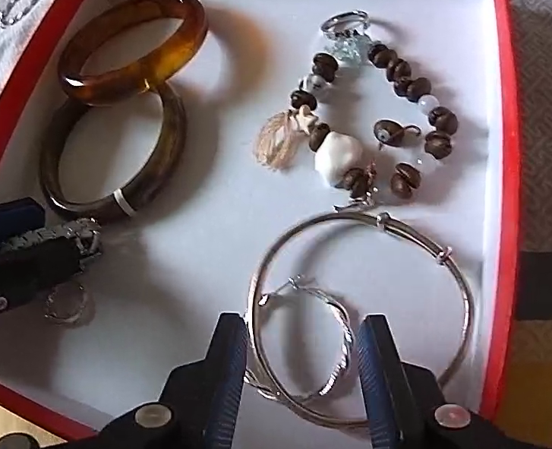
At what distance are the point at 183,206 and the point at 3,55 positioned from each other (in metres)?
0.192

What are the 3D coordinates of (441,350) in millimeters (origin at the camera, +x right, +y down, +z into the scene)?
(50, 39, 133)

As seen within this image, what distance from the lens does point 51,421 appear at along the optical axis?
12.7cm

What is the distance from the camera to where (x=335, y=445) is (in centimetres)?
13.1

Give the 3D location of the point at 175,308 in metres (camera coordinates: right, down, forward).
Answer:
(-0.036, 0.030, 0.162)

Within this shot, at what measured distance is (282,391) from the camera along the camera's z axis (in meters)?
0.141

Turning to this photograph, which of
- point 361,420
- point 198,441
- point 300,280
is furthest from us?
point 300,280

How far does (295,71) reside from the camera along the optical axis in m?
0.185

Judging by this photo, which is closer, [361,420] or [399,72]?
[361,420]

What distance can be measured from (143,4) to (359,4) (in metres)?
0.109

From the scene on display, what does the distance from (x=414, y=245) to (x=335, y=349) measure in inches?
1.66

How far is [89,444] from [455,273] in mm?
114

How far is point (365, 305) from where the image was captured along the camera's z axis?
14.5 centimetres

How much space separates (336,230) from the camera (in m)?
0.157

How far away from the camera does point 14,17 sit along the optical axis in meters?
0.269

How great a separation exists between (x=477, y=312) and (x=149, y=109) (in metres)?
0.155

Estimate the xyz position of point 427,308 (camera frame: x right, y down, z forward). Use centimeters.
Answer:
(4.7, 2.6, 13.9)

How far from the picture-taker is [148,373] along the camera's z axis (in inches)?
6.09

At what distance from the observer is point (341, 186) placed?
160 millimetres

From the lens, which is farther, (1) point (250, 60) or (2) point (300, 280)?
(1) point (250, 60)

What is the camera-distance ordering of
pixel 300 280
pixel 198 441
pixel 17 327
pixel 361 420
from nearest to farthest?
pixel 198 441 → pixel 361 420 → pixel 300 280 → pixel 17 327

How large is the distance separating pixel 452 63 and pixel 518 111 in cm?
5.8
